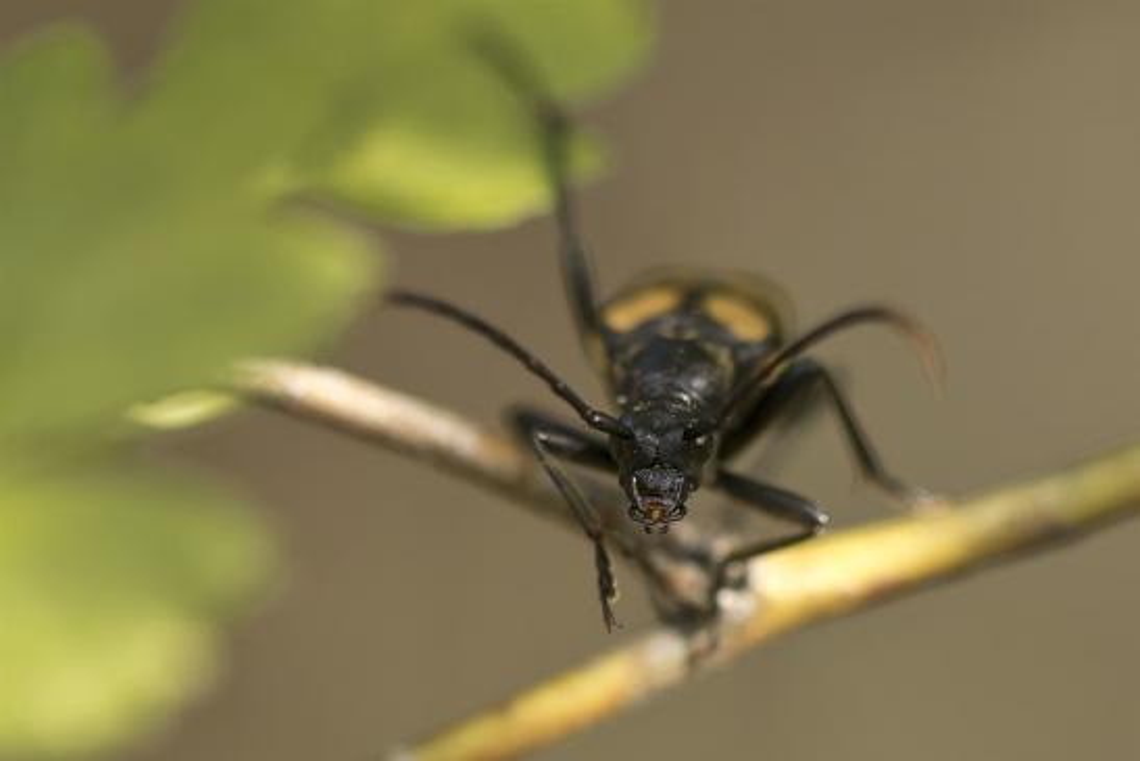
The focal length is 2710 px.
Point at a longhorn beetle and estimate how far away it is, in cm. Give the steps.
Pixel: (672, 376)
Edges: (480, 42), (818, 530)
Size in pixels = √((818 - 480)² + (530 - 42)²) = 594 px
Physical size ≈ 1.5 cm
Depth = focal length × physical size / size in pixels = 2710 × 1.5 / 594 = 6.8 cm
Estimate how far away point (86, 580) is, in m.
0.043
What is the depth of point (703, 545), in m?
0.062
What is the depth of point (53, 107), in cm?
4.4
